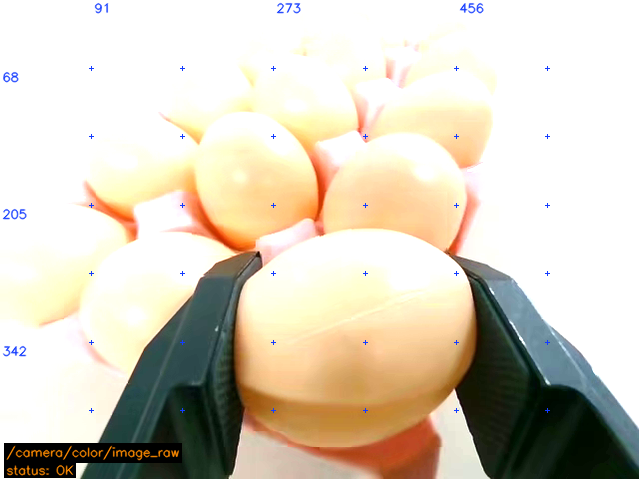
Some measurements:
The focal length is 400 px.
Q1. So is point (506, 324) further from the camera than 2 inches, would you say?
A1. Yes

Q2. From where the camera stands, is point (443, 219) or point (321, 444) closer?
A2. Point (321, 444)

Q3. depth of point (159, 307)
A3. 3 inches

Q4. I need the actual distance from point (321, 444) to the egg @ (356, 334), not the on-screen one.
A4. 1 inch

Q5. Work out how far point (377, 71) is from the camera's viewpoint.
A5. 6 inches

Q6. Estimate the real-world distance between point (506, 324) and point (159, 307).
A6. 3 inches

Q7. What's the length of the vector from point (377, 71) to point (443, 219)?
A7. 3 inches

